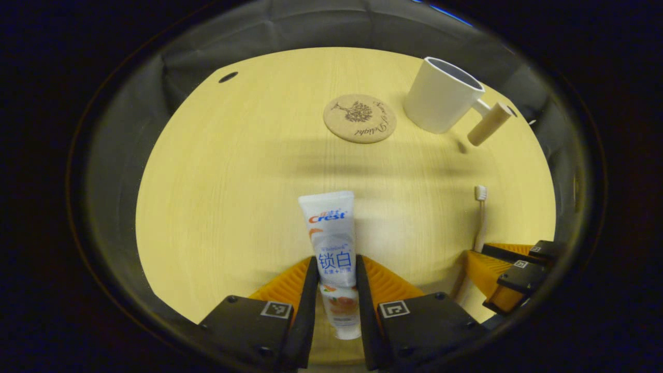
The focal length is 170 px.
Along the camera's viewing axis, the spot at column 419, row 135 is 19.7 cm out.
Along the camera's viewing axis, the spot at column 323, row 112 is 20.4 cm out.
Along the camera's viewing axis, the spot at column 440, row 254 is 15.9 cm out.
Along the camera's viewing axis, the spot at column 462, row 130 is 20.1 cm out.
